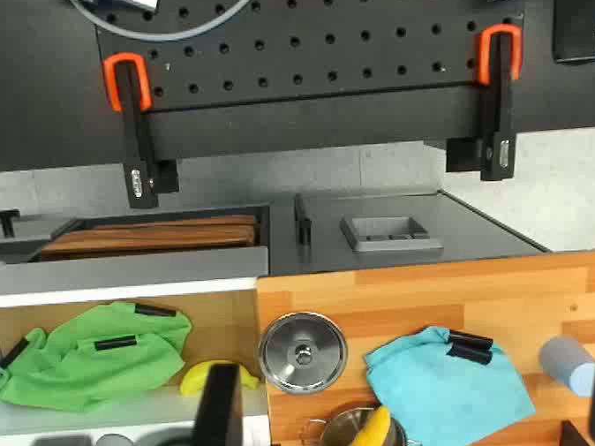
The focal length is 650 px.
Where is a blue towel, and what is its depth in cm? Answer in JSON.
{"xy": [451, 392], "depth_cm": 73.0}
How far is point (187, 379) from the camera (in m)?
0.832
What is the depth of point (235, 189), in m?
1.259
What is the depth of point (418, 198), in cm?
120.4
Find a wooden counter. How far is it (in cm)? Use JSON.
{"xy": [523, 291], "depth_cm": 72.0}
